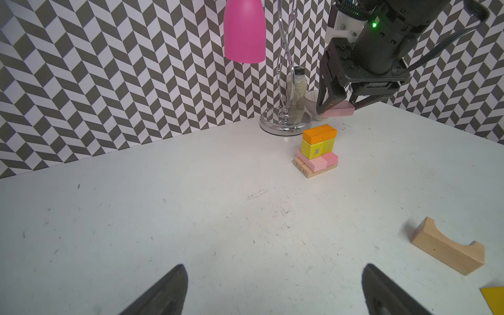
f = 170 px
[request] Would the lens need a longer focus distance for the block tower than for the small tan wood block at pixel (464, 257)?
[reply] yes
[request] Between the small tan wood block at pixel (464, 257) and the block tower, which would max() with key set to pixel x return, the block tower or the small tan wood block at pixel (464, 257)?
[reply] the small tan wood block
[request] Which way would you flick the small tan wood block at pixel (464, 257), left or right from the camera's view, to shrink its gap to the block tower?
[reply] left
[request] In top-left-origin pixel coordinates, would checking whether the y of the small tan wood block at pixel (464, 257) exceeds the y of the block tower return true?
[reply] yes
